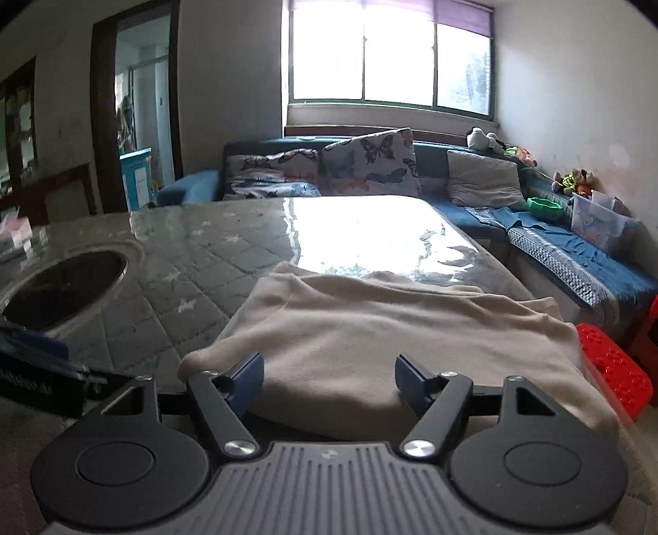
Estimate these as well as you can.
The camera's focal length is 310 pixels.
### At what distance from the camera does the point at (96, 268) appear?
35.1 cm

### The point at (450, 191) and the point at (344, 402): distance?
210.2 cm

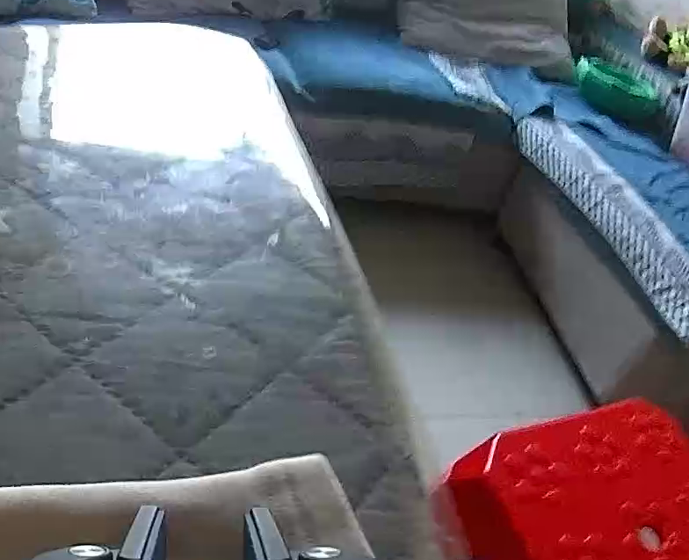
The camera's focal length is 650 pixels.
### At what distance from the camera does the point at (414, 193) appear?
163.7 cm

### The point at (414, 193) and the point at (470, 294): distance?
29.7 cm

